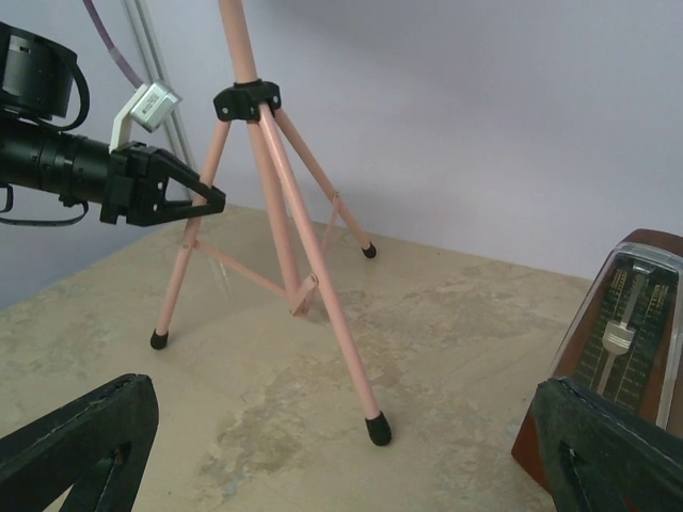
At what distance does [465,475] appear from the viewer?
33.5 cm

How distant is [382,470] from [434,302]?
0.762 feet

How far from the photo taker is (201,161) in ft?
2.873

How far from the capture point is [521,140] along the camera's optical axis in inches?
19.51

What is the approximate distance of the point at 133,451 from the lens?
86mm

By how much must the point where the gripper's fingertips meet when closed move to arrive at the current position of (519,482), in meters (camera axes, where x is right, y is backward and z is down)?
(0.139, -0.229, 0.147)

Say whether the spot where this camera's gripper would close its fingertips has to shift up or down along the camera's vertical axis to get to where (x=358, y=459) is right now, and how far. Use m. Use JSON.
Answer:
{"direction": "down", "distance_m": 0.144}

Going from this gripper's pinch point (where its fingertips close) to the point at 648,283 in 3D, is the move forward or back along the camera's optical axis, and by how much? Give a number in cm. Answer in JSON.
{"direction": "forward", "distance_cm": 13.6}

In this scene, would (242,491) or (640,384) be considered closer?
(640,384)

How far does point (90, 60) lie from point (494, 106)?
66.9 cm

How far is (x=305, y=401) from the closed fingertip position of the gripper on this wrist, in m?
0.346

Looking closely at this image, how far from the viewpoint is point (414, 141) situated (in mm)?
575

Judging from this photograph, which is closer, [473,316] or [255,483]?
[255,483]

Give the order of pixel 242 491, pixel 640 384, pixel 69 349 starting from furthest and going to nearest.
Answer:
pixel 69 349 > pixel 242 491 > pixel 640 384

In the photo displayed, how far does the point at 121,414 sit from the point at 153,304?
56.9 centimetres

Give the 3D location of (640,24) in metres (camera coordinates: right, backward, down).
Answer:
(0.278, -0.384, -0.214)

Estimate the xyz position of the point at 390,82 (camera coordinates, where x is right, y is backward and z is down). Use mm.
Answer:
(64, -553, -227)

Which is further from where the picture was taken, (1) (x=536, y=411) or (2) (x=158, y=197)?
(2) (x=158, y=197)

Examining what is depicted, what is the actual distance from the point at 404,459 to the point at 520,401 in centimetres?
12.4

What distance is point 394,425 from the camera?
0.384m

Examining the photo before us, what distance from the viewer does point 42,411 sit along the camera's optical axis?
45.0cm

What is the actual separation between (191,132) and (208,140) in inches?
1.88

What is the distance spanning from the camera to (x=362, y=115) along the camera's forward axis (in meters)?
0.602

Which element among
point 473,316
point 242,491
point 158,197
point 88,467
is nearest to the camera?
point 88,467

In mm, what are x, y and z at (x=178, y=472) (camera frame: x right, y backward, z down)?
(-145, -369, 195)

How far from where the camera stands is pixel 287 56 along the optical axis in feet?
2.046

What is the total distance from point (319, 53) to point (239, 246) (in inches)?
13.15
